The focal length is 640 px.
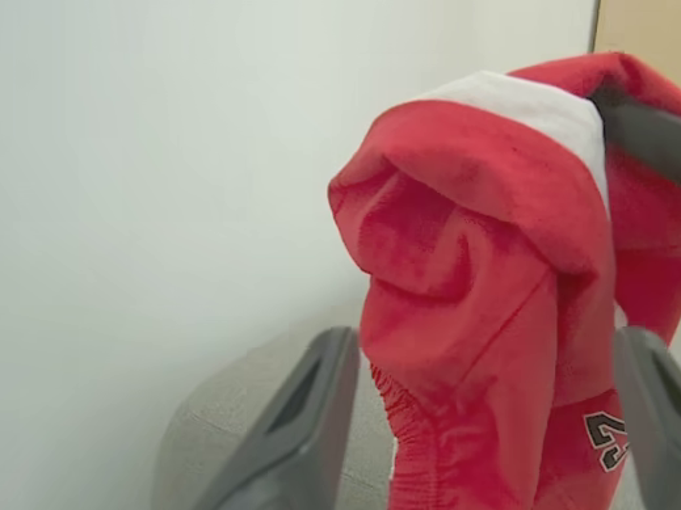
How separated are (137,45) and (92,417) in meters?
0.44

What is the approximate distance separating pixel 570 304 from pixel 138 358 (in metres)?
0.76

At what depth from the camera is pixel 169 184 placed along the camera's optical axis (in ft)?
2.81

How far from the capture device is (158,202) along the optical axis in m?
0.85

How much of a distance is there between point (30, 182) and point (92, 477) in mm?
371

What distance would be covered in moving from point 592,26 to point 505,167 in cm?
183.4

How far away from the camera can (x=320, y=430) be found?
86mm

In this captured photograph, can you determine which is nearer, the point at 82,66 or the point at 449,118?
the point at 449,118

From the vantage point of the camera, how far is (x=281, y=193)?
1003 mm

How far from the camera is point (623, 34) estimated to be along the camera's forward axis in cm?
171.7

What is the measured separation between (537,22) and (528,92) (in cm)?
146.1

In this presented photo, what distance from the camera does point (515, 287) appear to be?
7.50 inches

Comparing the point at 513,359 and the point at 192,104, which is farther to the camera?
the point at 192,104

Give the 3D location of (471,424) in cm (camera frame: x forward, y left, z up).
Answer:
(20.4, -4.3, -5.6)

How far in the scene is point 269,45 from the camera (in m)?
0.93

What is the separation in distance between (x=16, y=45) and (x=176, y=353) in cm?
40.7

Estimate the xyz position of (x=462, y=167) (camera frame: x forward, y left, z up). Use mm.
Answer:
(195, -37, 27)

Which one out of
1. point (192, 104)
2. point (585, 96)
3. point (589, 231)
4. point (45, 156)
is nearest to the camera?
point (589, 231)

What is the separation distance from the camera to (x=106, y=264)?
2.679 feet

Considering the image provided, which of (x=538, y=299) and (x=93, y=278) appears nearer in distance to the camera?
(x=538, y=299)

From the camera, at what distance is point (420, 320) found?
0.22m

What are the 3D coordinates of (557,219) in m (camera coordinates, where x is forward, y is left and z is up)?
(0.183, -0.064, 0.011)

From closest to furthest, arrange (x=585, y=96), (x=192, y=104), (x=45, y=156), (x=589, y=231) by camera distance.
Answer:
(x=589, y=231), (x=585, y=96), (x=45, y=156), (x=192, y=104)
